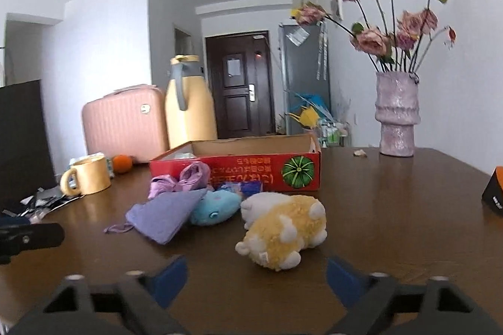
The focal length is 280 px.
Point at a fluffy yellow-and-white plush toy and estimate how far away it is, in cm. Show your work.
Location: (293, 225)
Edge pixels: (254, 262), (320, 202)
Size in pixels = sqrt((320 - 254)^2 + (262 - 202)^2) = 89 px
True size: about 9.5 cm
Depth = focal length * true size / size in pixels = 280 * 9.5 / 89 = 29.9 cm
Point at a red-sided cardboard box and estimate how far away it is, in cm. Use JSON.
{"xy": [285, 163], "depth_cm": 48.0}
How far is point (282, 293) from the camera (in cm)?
24.8
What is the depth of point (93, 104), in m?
0.743
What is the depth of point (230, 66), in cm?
466.6
